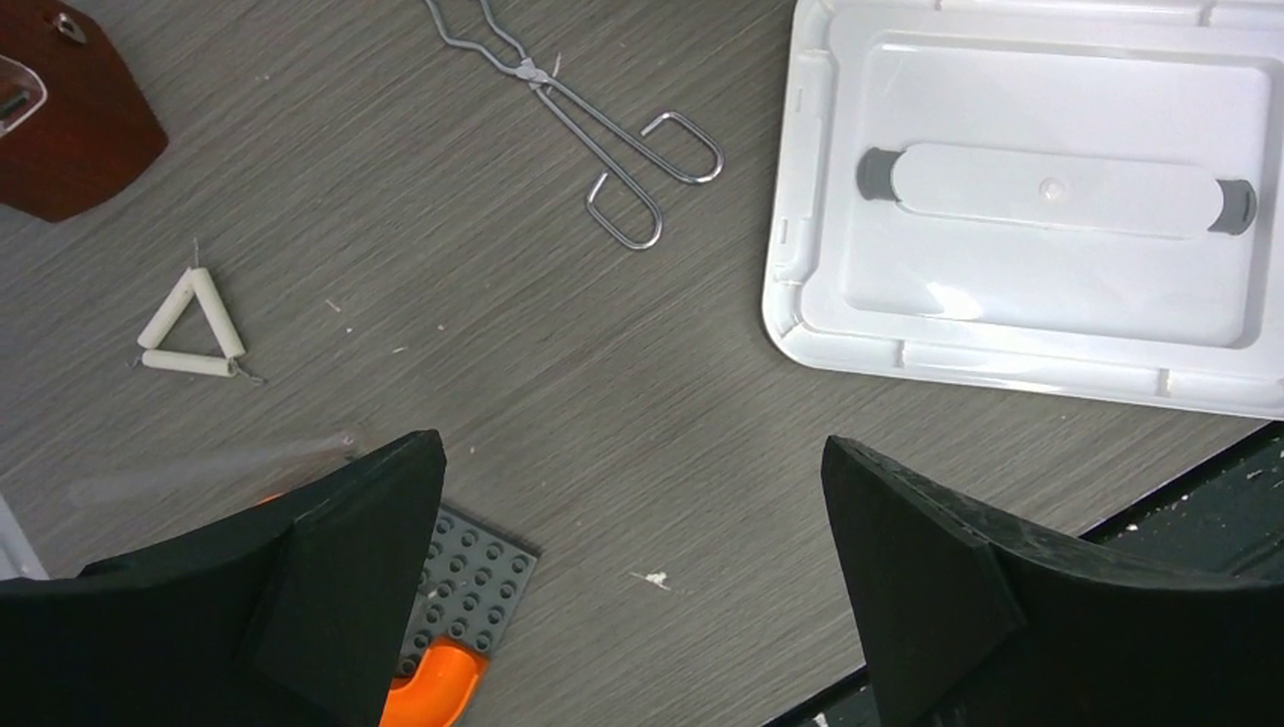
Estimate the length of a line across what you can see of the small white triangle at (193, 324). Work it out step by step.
True size ≈ 6.2 cm
Endpoints: (187, 372), (201, 268)
Apparent size = √((201 − 187)² + (372 − 268)²) = 105 px
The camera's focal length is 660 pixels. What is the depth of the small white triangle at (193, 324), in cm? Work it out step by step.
Distance from the camera = focal length × true size / apparent size = 660 × 6.2 / 105 = 39.0 cm
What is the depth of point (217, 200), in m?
0.39
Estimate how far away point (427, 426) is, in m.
0.38
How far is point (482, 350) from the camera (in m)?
0.38
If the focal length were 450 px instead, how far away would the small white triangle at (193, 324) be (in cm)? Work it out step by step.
Distance from the camera = focal length × true size / apparent size = 450 × 6.2 / 105 = 26.6 cm
